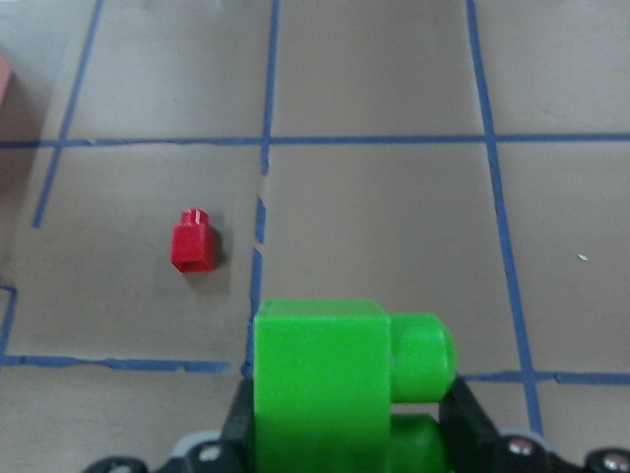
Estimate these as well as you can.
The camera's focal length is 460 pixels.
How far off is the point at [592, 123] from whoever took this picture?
Maybe 48.0 centimetres.
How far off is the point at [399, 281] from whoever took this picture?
Maybe 42.8 centimetres.
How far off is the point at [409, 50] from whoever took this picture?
Maybe 53.7 centimetres.
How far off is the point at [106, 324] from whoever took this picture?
Maybe 43.2 centimetres.
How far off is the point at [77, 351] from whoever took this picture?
Maybe 42.3 centimetres.
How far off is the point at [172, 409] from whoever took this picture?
Maybe 39.7 centimetres.
